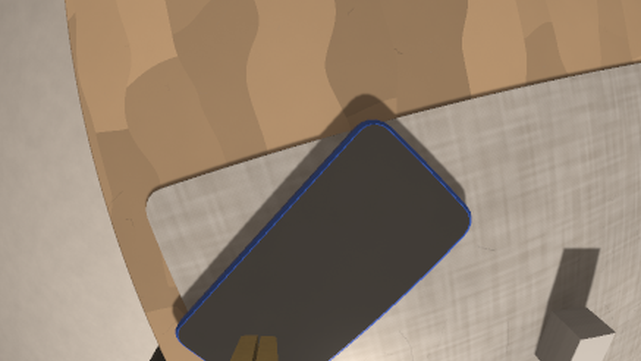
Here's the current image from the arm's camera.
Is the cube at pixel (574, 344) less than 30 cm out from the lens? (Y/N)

Y

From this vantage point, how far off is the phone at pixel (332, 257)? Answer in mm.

163 mm

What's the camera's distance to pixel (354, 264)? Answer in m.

0.164 m

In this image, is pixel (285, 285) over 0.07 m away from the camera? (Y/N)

Y

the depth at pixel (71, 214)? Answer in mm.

864 mm

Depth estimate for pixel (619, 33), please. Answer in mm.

155 mm

